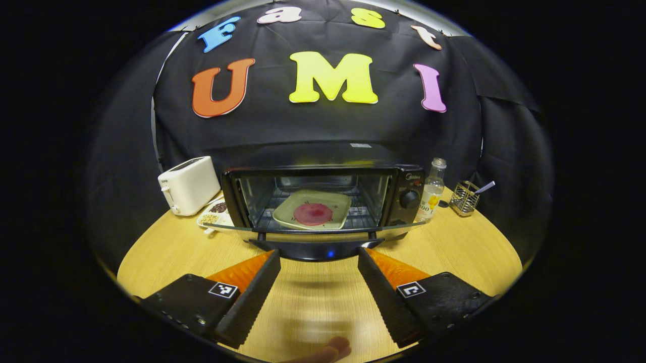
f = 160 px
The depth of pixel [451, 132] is 21.2 in.
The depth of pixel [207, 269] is 8.6 in.
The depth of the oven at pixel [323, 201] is 14.3 in.
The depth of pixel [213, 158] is 21.4 in.
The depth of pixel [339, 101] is 19.7 in.
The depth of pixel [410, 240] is 11.8 in.
